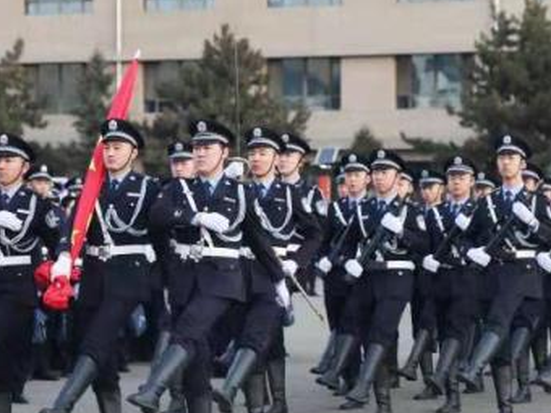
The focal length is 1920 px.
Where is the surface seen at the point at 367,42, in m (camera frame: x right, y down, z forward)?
(2.67, -4.77, 56.11)

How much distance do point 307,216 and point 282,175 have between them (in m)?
1.98

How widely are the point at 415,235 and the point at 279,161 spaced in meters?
1.29

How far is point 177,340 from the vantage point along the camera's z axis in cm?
1194

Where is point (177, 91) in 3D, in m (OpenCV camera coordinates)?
(-2.54, -2.98, 50.01)

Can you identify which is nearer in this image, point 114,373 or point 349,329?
point 114,373

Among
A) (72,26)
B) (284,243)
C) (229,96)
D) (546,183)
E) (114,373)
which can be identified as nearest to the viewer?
(114,373)

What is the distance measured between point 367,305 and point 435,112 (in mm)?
40713

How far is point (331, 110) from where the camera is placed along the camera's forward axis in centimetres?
5693

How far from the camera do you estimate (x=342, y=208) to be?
1657 centimetres

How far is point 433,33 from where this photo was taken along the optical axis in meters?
55.5

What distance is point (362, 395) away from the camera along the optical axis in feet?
49.5

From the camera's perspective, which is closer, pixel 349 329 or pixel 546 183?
pixel 349 329

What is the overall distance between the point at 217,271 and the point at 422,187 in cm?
589

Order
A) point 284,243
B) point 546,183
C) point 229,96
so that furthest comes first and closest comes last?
point 229,96, point 546,183, point 284,243

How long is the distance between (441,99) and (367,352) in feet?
136

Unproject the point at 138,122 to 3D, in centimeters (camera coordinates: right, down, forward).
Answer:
(-401, -247, 5648)

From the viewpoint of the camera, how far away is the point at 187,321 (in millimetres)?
12049

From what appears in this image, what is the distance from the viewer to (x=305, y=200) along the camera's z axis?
14993 millimetres

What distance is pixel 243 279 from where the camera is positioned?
12.5m

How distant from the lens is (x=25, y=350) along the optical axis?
12.9 meters

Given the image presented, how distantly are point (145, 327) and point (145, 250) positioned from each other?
28.2 ft

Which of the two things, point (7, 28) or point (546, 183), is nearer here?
point (546, 183)
